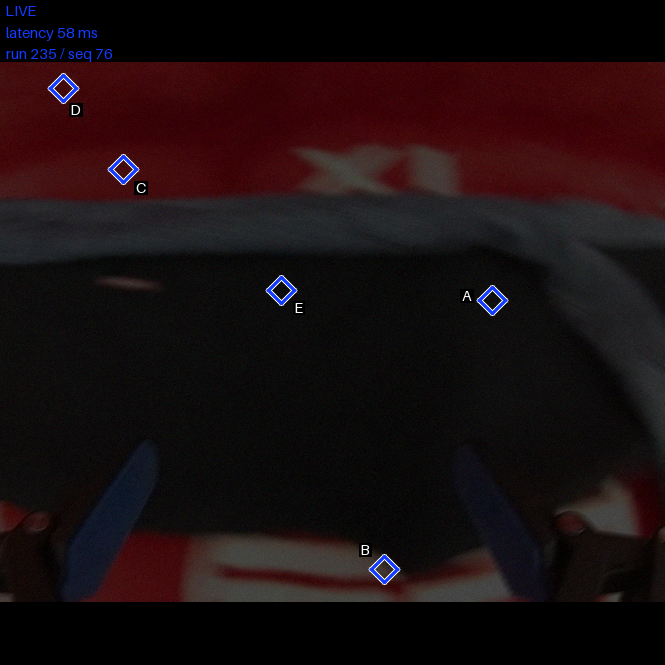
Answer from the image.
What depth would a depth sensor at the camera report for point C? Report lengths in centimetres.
I'd say 23.8 cm.

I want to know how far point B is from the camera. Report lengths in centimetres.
It's 17.1 cm away.

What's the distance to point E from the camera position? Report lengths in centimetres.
Close to 21.7 cm.

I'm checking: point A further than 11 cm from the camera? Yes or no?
Yes.

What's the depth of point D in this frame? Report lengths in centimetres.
Roughly 19.0 cm from the viewpoint.

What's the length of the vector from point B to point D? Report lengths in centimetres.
They're about 36.3 cm apart.

